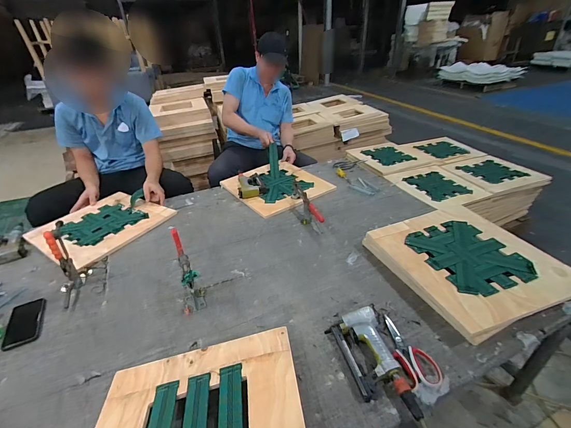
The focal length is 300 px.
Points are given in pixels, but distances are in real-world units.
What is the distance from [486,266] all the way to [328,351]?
0.512 meters

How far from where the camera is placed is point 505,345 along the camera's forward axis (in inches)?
27.44

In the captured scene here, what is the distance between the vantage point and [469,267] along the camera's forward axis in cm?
81.0

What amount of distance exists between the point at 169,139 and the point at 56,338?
1625 mm

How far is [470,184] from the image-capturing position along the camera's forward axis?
5.486 ft

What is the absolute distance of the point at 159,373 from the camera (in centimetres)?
65.9

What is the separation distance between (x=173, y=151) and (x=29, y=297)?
1448mm

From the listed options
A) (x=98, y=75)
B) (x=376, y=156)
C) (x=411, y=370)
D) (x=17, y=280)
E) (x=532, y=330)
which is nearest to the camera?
(x=411, y=370)

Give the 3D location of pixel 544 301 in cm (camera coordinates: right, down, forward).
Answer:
(63.4, 21.2, 72.3)

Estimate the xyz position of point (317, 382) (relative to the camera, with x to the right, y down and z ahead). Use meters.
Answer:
(0.070, 0.371, 0.653)

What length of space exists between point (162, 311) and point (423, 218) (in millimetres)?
913

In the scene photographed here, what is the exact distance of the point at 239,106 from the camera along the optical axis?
1811mm

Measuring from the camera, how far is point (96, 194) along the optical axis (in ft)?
4.660

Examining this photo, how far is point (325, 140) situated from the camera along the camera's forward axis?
2493 millimetres

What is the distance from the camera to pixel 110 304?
0.876 metres

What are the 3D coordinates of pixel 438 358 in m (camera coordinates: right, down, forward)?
(0.345, 0.326, 0.668)

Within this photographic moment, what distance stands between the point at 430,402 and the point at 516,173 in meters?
1.680

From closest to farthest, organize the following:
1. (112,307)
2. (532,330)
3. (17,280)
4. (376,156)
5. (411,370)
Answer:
(411,370)
(532,330)
(112,307)
(17,280)
(376,156)

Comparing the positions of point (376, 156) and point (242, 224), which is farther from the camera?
point (376, 156)

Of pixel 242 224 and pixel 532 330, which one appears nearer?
pixel 532 330

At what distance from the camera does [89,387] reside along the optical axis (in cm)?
66.4

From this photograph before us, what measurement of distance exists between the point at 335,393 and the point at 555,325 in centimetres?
61.6

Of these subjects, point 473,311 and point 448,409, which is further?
point 448,409
